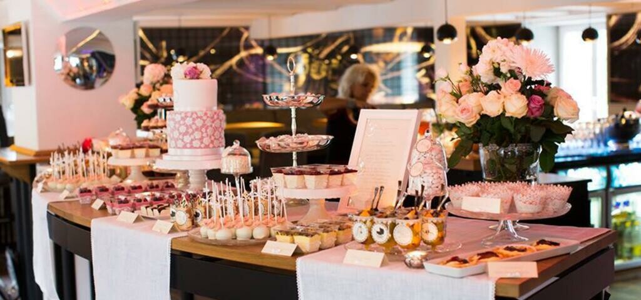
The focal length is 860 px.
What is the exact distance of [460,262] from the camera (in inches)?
88.6

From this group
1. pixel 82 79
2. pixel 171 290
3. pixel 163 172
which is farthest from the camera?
pixel 82 79

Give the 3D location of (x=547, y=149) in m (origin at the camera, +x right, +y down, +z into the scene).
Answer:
(0.76, 0.00, 2.90)

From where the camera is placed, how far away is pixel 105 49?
6531 millimetres

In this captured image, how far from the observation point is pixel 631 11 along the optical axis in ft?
37.3

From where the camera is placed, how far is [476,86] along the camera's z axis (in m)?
2.92

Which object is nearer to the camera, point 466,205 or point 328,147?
point 466,205

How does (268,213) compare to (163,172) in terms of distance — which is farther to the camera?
(163,172)

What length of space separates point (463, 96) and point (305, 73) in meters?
11.9

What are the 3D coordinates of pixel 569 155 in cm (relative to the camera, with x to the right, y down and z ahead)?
(196, 5, 678)

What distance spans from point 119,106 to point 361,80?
1.88 metres

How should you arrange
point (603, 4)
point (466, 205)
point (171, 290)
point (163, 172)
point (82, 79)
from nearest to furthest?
point (466, 205), point (171, 290), point (163, 172), point (82, 79), point (603, 4)

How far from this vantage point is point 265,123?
37.8 ft

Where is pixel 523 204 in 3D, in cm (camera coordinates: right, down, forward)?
(62, 17, 262)

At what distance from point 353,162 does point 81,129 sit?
376 cm

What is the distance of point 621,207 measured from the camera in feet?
22.6

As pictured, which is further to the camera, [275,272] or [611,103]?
[611,103]

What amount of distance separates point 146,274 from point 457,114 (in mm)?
1265

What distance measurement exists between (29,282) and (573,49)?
10949 mm

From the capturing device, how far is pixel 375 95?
14.0m

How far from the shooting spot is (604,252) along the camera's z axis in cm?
275

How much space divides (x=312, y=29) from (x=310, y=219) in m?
10.1

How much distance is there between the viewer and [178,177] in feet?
13.9
